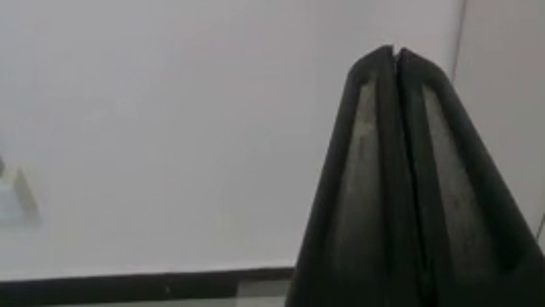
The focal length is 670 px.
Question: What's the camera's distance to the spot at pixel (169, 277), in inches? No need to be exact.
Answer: It's about 43 inches away.

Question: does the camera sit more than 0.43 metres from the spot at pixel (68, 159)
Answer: Yes.

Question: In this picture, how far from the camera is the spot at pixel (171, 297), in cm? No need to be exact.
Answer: About 112 centimetres from the camera.

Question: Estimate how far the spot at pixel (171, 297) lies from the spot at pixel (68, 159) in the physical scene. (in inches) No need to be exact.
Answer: My estimate is 13 inches.

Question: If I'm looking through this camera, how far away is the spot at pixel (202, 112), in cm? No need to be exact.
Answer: 85 centimetres, roughly.

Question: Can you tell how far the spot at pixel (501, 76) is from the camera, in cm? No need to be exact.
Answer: Around 61 centimetres.

